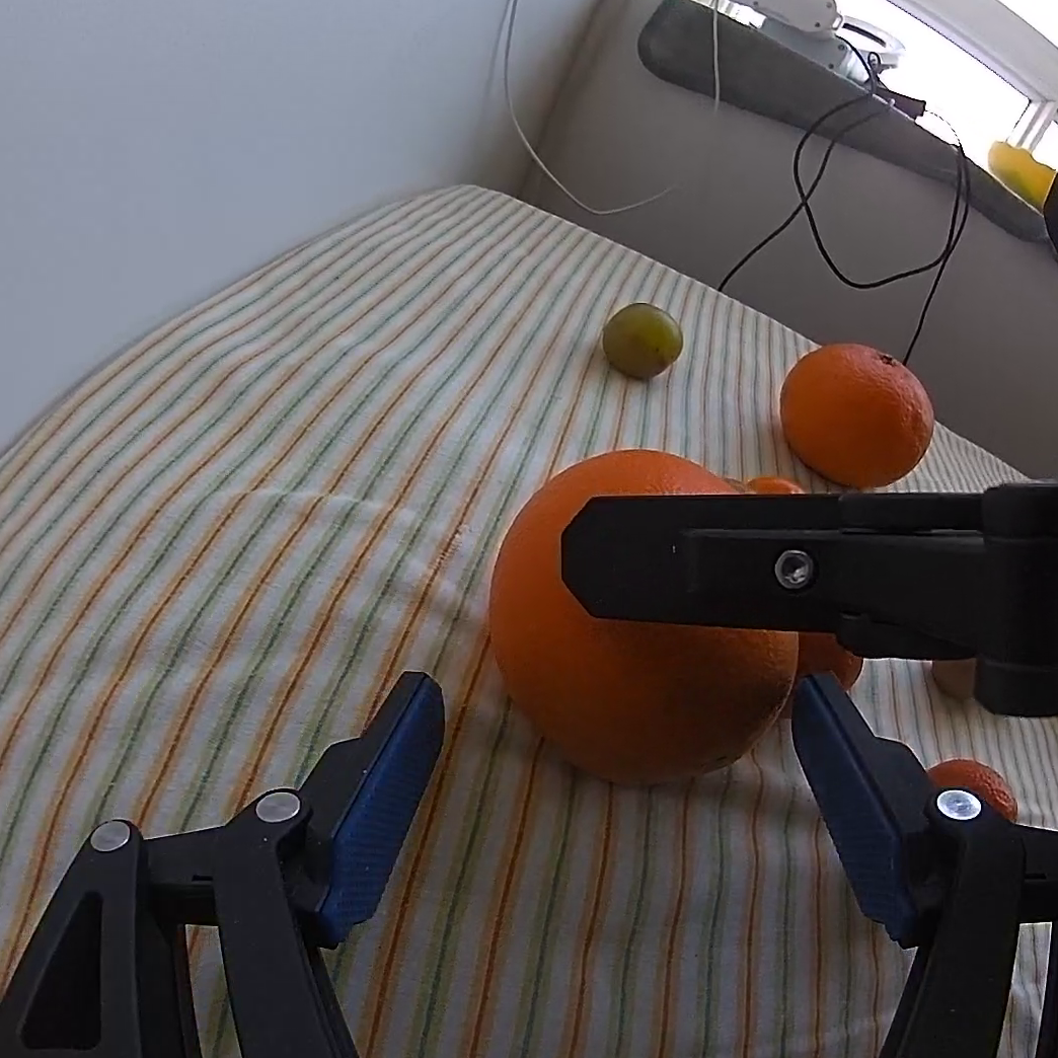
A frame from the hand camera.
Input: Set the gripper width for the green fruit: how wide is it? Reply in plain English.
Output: Side to side, the width of the green fruit is about 3.2 cm.
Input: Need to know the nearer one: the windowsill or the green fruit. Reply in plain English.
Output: When the windowsill and the green fruit are compared by distance to the camera, the closer is the green fruit.
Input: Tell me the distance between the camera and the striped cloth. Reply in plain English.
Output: The depth of the striped cloth is 14.1 cm.
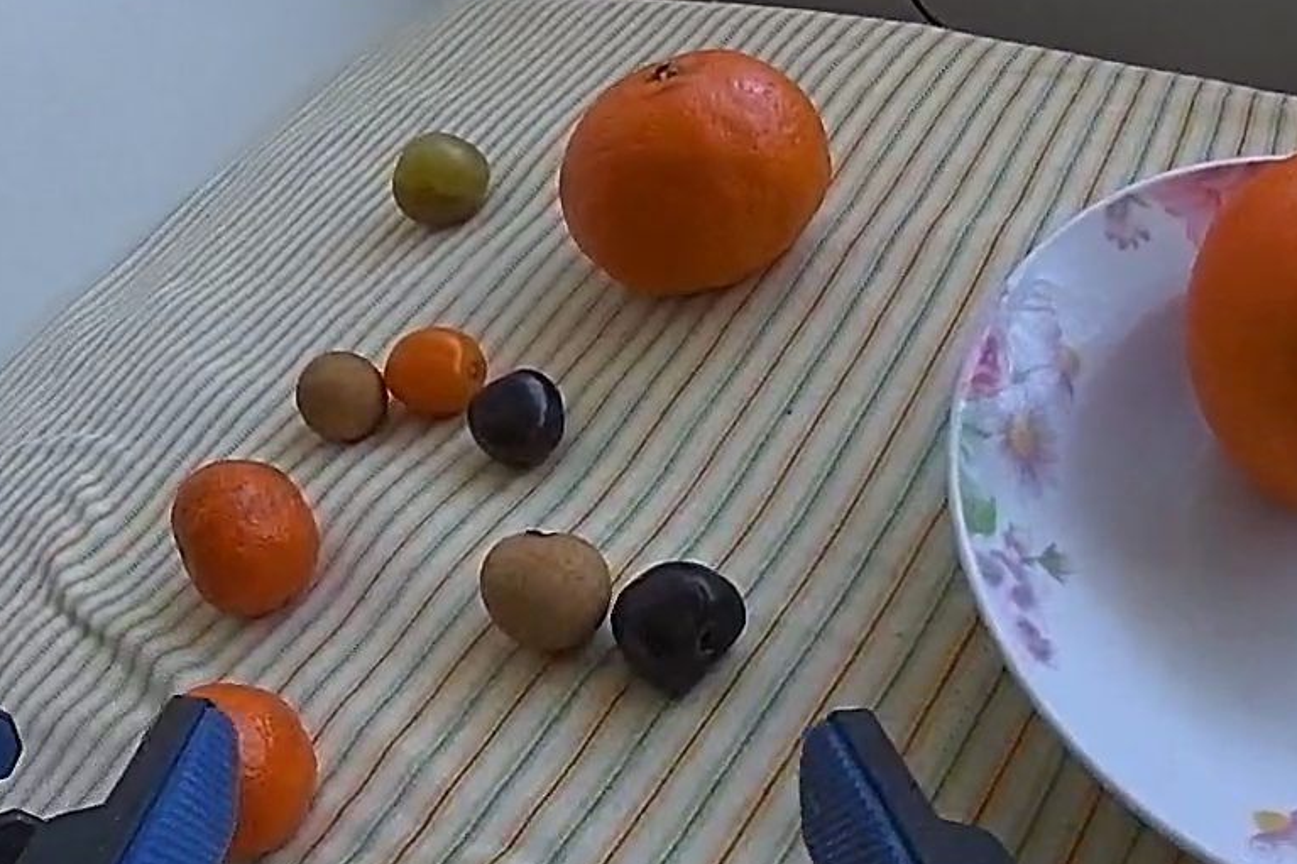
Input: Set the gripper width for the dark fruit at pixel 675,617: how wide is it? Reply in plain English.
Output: Side to side, the width of the dark fruit at pixel 675,617 is about 2.4 cm.
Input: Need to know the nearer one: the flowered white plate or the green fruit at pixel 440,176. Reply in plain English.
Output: When the flowered white plate and the green fruit at pixel 440,176 are compared by distance to the camera, the closer is the flowered white plate.
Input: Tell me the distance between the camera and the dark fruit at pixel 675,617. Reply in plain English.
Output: The depth of the dark fruit at pixel 675,617 is 19.2 cm.
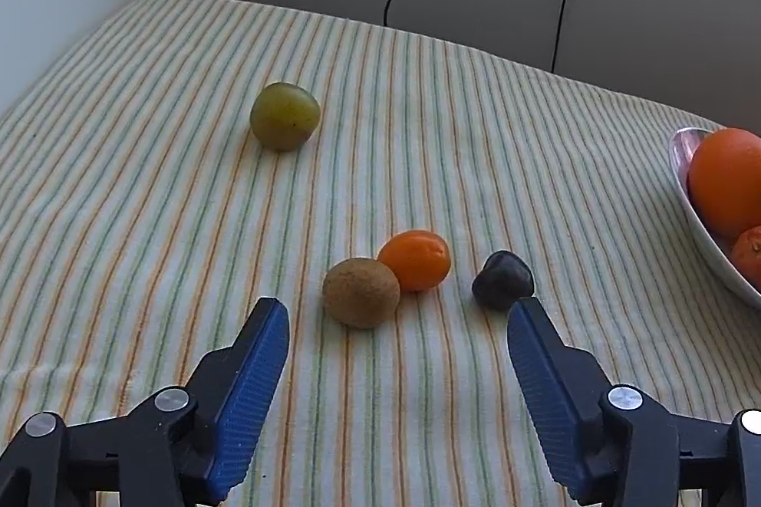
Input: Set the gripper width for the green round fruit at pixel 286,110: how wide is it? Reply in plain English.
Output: Side to side, the width of the green round fruit at pixel 286,110 is about 3.1 cm.
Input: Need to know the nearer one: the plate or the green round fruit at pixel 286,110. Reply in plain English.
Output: When the plate and the green round fruit at pixel 286,110 are compared by distance to the camera, the closer is the green round fruit.
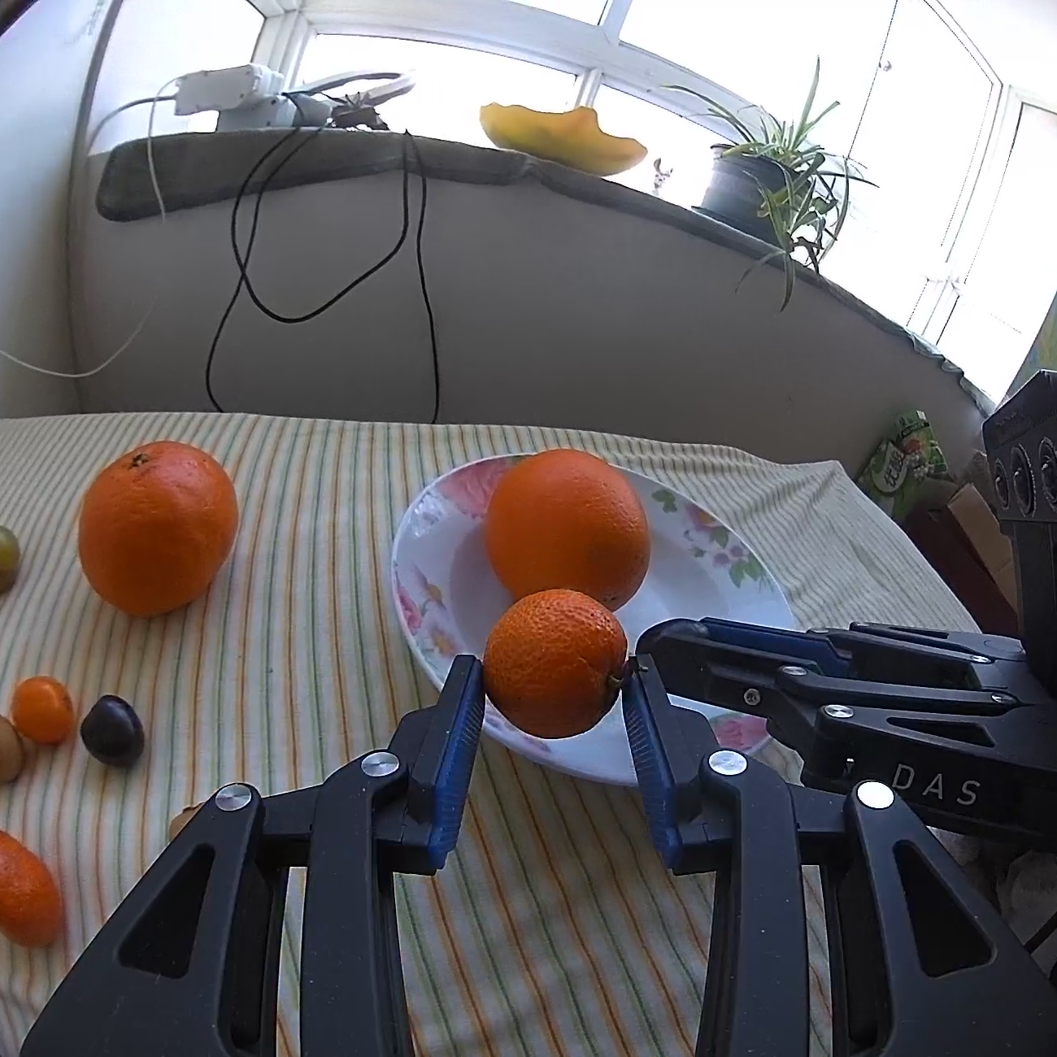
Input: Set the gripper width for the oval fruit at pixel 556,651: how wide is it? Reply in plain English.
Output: Side to side, the width of the oval fruit at pixel 556,651 is about 3.3 cm.
